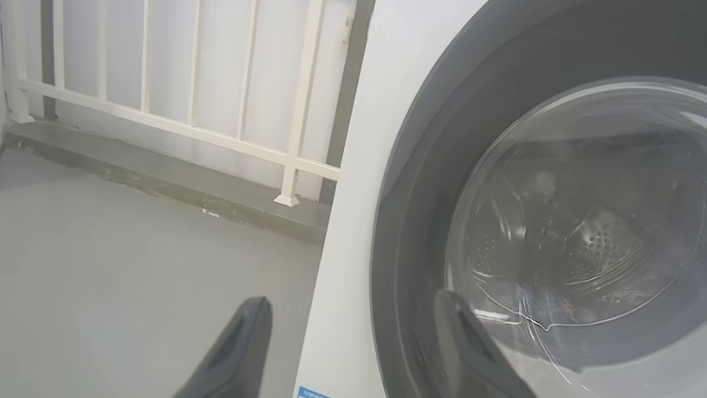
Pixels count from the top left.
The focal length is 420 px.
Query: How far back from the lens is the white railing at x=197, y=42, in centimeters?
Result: 119.4 cm.
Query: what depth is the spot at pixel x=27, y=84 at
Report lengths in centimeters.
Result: 138.8 cm.
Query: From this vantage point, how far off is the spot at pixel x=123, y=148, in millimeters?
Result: 1412 mm.
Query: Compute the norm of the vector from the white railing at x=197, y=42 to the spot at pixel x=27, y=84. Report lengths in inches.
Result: 26.2 in.
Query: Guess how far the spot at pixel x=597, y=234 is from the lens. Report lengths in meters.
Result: 0.460 m.
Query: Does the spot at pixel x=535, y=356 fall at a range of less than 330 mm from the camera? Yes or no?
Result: No.
